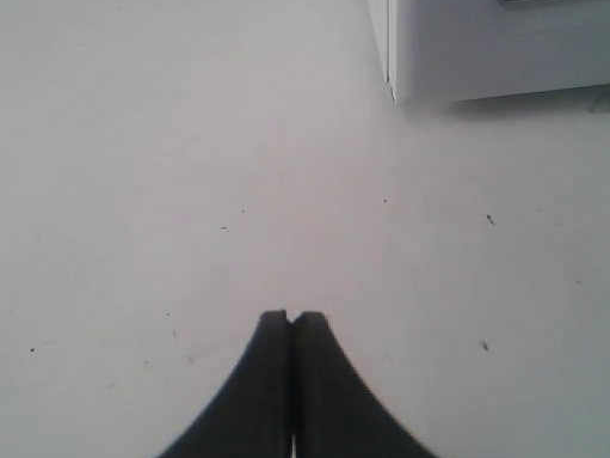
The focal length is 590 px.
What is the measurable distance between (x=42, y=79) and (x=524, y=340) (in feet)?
1.338

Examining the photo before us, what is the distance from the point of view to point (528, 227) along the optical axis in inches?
12.01

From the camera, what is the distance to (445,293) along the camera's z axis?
0.282m

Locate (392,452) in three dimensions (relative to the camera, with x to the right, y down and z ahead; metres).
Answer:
(0.010, 0.026, 0.072)

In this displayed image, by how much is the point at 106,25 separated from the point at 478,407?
0.453 meters

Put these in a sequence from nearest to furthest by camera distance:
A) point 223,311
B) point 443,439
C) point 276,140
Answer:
point 443,439 → point 223,311 → point 276,140

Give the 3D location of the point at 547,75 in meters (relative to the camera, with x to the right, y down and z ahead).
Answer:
(0.141, -0.089, 0.346)

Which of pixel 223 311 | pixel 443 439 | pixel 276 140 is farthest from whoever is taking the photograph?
pixel 276 140

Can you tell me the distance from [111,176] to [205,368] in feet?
0.533

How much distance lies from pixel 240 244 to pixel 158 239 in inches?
1.93

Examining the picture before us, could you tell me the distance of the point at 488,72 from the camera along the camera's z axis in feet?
1.116

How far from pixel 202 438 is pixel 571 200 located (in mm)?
288

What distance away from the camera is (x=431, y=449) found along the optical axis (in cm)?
23.4

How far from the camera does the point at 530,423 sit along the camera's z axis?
0.779ft

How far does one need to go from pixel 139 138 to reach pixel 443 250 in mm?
220

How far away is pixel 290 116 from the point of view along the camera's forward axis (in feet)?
1.284

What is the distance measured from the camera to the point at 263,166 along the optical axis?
1.180 ft

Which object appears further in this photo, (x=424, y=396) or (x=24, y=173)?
(x=24, y=173)

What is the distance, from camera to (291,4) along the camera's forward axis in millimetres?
504

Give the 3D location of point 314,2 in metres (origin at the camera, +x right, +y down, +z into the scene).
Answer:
(0.008, -0.195, 0.499)

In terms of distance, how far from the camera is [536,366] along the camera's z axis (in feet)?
0.831

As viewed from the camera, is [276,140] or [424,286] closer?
[424,286]

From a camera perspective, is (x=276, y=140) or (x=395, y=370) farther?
(x=276, y=140)
